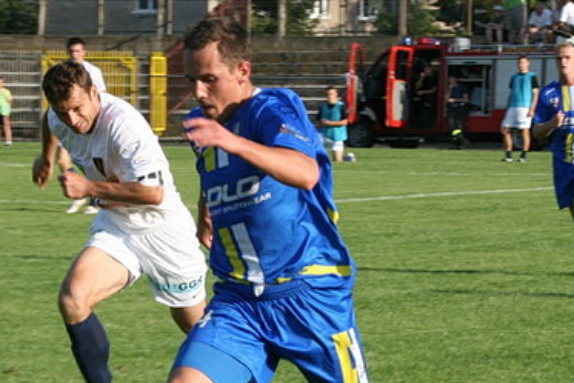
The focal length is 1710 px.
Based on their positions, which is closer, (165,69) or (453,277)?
(453,277)

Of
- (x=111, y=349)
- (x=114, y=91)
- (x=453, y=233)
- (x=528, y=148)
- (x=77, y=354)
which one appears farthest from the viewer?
(x=114, y=91)

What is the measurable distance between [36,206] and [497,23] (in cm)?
2909

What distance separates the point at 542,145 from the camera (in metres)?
15.6

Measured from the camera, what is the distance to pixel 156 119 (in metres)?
44.8

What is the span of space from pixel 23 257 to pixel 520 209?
807 cm

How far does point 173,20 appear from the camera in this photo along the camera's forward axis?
47.1 metres

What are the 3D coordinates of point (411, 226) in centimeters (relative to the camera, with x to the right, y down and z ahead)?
(138, 39, 1912)

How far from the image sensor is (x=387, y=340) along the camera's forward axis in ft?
35.5

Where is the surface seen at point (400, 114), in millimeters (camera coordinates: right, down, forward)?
(2824, -1908, 43159)

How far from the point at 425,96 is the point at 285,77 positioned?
4671mm

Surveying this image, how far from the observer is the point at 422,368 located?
32.1 feet

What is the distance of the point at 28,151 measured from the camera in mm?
38475

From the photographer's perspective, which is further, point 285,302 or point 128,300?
point 128,300

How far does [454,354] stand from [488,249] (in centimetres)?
636

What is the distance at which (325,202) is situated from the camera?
5.92 metres

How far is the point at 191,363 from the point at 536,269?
975 centimetres

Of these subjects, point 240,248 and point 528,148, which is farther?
point 528,148

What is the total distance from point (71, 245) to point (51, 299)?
13.9ft

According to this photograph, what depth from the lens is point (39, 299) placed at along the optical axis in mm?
12735

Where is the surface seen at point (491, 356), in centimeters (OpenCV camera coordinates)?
(121, 98, 1025)

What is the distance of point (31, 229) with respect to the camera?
18634mm

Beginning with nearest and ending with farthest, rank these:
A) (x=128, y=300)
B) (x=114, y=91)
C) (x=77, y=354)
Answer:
(x=77, y=354)
(x=128, y=300)
(x=114, y=91)
